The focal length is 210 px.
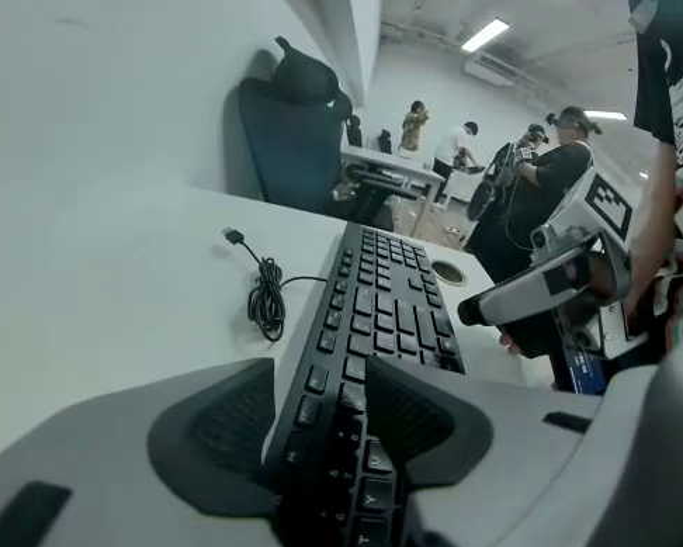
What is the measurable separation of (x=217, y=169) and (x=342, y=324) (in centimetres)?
53.4

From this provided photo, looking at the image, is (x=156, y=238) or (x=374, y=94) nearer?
(x=156, y=238)

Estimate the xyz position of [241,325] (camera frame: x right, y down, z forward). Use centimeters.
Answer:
(-8.4, 4.5, 16.6)

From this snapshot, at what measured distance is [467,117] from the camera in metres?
3.419

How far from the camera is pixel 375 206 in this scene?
968 mm

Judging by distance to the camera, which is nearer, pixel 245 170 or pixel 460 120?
pixel 245 170

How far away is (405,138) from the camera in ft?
10.470

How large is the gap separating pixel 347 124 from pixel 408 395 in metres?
3.185

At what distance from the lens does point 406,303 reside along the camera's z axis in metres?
0.204

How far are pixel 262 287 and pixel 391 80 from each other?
17.756 feet

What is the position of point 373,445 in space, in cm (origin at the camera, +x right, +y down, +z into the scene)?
(2.1, 10.8, 11.6)

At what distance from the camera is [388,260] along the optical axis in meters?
0.264

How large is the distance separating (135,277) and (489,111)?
5600 millimetres

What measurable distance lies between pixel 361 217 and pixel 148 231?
0.901 m

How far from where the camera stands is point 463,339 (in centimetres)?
21.4

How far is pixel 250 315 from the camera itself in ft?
0.531

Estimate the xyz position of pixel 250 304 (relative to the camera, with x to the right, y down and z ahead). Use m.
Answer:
(-0.074, 0.026, 0.165)

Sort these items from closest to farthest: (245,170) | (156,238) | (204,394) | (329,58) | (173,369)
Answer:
(204,394) < (173,369) < (156,238) < (245,170) < (329,58)

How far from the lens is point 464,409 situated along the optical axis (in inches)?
2.40

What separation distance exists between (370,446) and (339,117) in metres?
1.366

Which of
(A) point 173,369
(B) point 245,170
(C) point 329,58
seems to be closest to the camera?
(A) point 173,369

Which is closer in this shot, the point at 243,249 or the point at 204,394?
the point at 204,394

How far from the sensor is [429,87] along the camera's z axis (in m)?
3.353
